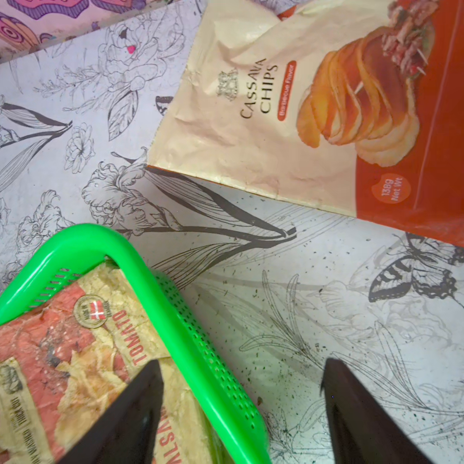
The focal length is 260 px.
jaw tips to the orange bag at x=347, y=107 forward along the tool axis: 0.178 meters
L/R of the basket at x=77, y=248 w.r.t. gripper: left
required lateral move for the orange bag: right
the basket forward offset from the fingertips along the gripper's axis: 0.112 meters
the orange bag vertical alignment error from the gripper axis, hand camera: 0.074 meters up
